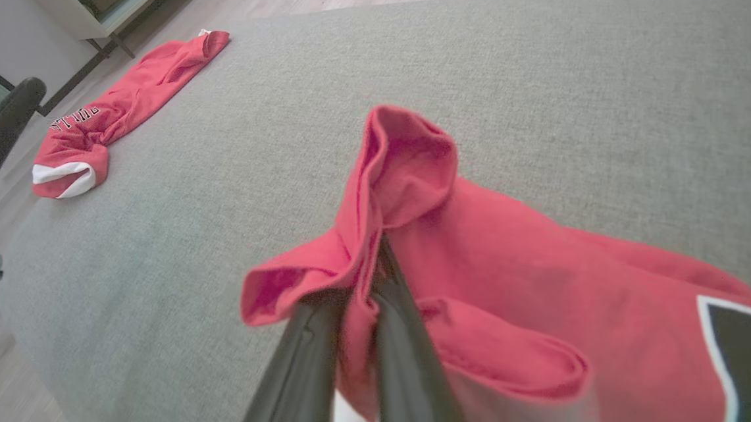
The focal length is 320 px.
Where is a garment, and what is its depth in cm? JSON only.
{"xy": [72, 157], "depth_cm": 34.4}
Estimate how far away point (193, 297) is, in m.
0.222
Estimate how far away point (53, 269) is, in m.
0.314
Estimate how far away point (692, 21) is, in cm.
19.9
